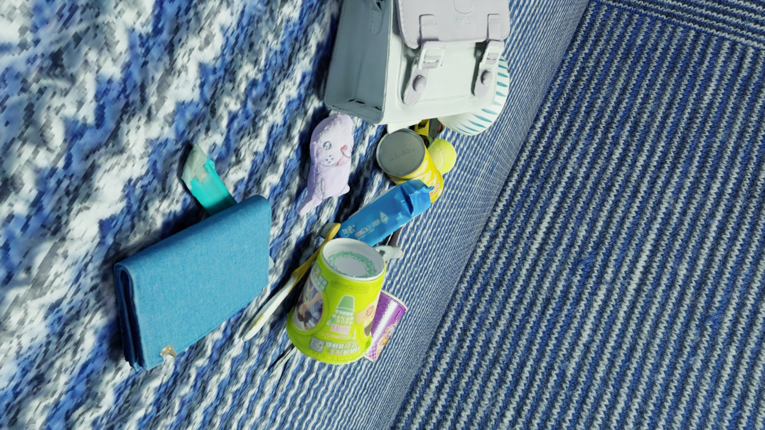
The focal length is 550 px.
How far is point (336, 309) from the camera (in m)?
0.61
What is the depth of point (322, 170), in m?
0.55
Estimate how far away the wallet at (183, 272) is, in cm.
43.2
